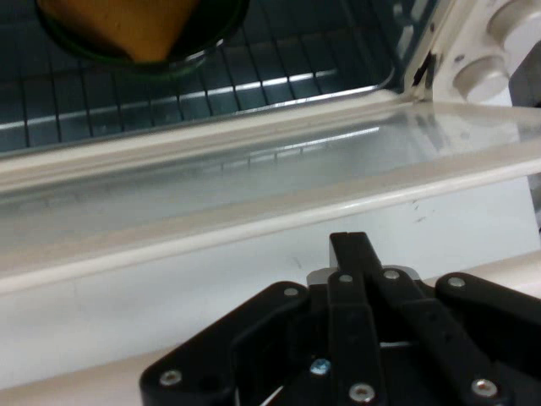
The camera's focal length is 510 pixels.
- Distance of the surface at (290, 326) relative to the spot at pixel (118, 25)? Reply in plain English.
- Straight-line distance, the spot at pixel (118, 25) to the surface at (290, 326): 303 mm.
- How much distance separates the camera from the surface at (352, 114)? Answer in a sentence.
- From where the picture was taken, the surface at (352, 114) is about 433 mm away.
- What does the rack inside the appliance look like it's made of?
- Metal wire
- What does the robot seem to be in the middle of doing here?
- It seems to be working at an open toaster oven with a dish of food inside.
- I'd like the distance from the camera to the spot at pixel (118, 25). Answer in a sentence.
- The range from the camera to the spot at pixel (118, 25) is 366 mm.
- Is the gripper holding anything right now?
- Nothing that can be seen
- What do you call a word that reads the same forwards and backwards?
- A palindrome
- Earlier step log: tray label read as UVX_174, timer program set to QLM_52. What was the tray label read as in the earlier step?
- UVX_174
